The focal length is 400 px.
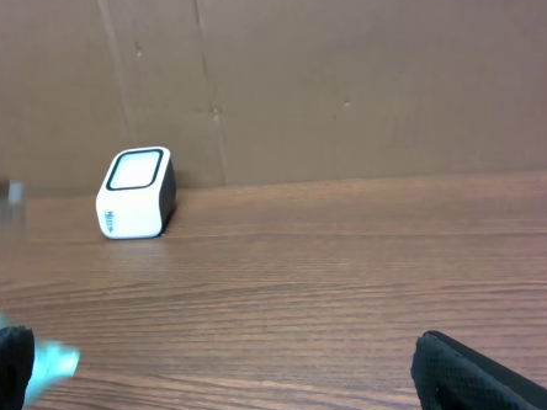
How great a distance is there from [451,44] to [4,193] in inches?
20.87

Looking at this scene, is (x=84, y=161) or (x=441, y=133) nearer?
(x=441, y=133)

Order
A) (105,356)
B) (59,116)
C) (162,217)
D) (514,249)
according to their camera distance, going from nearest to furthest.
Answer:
(105,356), (514,249), (162,217), (59,116)

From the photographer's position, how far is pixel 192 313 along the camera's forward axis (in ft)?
1.244

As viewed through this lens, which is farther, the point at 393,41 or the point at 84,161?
the point at 84,161

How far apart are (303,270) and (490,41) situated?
0.369m

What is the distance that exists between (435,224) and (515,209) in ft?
0.314

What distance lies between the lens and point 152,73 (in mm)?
583

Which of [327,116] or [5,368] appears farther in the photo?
[327,116]

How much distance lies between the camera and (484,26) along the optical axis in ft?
1.690

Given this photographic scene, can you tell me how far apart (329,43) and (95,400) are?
49.0cm

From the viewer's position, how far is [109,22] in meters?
0.557

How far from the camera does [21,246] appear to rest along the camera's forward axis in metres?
0.530

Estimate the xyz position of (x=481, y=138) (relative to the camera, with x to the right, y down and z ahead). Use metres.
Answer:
(0.277, -0.090, 0.574)

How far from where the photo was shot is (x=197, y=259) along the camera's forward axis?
462 millimetres

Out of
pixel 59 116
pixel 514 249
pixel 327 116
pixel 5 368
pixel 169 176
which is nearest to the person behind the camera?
pixel 5 368

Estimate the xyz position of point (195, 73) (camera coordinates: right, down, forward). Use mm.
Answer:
(-116, -194, 576)

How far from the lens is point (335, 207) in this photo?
545 millimetres

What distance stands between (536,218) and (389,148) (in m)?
0.196

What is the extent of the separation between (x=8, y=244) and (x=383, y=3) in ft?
1.994

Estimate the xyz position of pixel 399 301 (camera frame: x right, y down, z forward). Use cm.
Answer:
(11.1, 8.6, 37.4)

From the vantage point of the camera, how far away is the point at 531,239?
44.4cm

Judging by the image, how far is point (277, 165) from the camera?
62.5 centimetres
